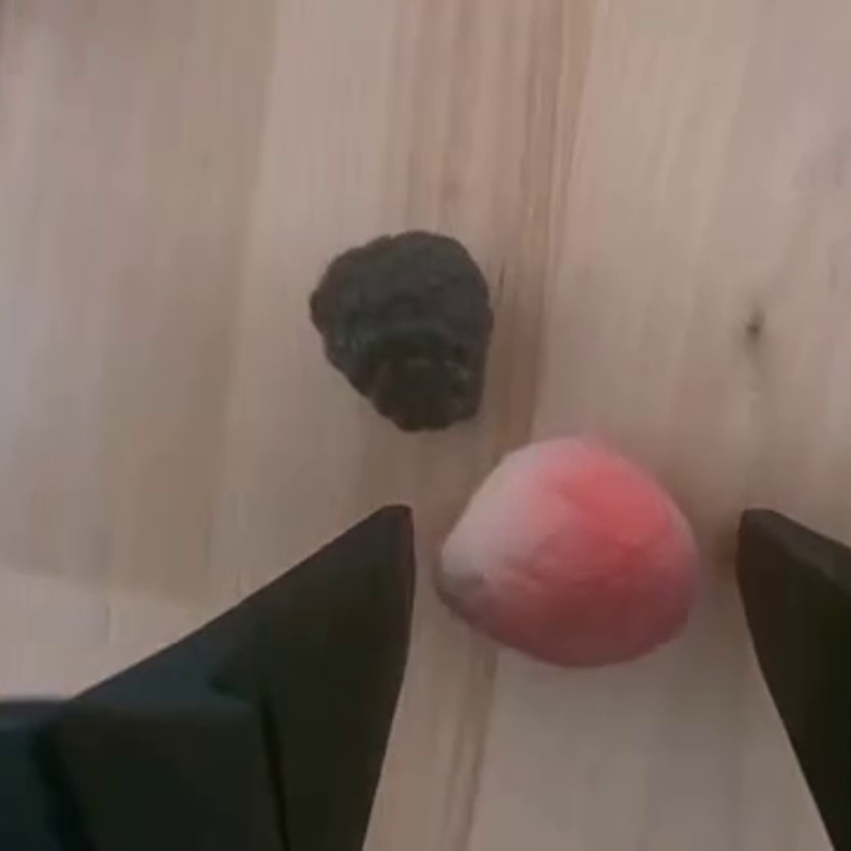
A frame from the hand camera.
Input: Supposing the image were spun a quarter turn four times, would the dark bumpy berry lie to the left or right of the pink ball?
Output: Left
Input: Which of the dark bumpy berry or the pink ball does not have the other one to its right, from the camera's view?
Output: The pink ball
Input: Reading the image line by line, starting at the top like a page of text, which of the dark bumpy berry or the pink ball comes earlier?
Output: The dark bumpy berry
